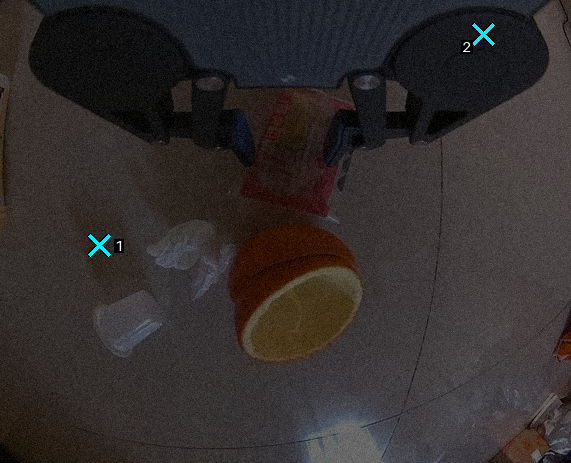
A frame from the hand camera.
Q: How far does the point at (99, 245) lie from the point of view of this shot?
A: About 16.7 cm
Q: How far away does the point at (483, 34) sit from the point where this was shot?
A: About 3.6 cm
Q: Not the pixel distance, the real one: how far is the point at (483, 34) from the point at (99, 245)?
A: About 24.1 cm
